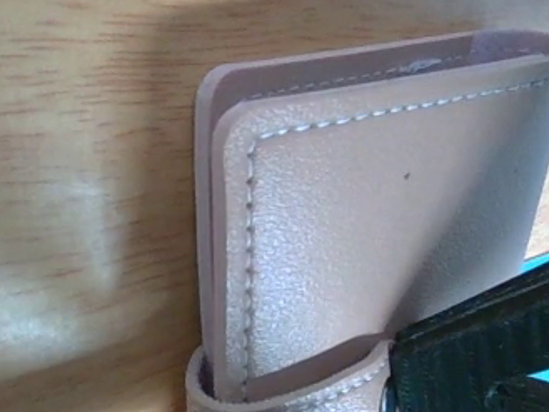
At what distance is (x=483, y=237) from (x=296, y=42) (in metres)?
0.047

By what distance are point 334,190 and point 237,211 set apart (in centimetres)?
1.5

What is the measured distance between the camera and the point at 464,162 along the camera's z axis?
0.103m

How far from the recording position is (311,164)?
0.269ft

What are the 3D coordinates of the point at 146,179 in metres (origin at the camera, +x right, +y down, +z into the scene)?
(-0.017, -0.003, 0.083)

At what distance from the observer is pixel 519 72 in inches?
4.07

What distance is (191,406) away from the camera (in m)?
0.090

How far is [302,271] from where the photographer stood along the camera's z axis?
0.288 ft

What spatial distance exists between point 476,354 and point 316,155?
4.0 cm

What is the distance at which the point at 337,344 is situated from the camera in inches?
3.86

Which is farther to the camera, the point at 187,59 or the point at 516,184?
the point at 516,184

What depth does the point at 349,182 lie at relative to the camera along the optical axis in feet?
0.287

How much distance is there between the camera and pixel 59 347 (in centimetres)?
8.2

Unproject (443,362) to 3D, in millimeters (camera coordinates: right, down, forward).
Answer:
(25, 24, 100)

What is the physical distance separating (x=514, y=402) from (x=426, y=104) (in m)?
0.048

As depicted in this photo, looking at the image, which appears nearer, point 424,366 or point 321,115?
point 321,115

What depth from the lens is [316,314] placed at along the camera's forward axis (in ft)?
0.304

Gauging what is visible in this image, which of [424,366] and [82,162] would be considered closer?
[82,162]

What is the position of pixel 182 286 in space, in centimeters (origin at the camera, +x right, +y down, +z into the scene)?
(-1.3, 1.2, 9.4)
